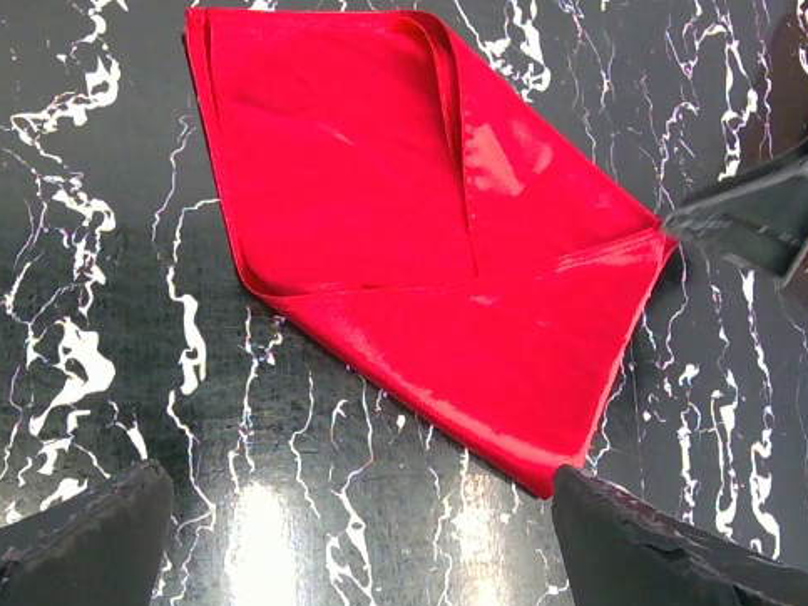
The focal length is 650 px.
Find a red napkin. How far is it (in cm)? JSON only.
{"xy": [410, 213], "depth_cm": 39.8}
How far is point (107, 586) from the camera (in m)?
0.111
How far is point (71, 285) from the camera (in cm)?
32.4
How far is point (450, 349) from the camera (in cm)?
39.3
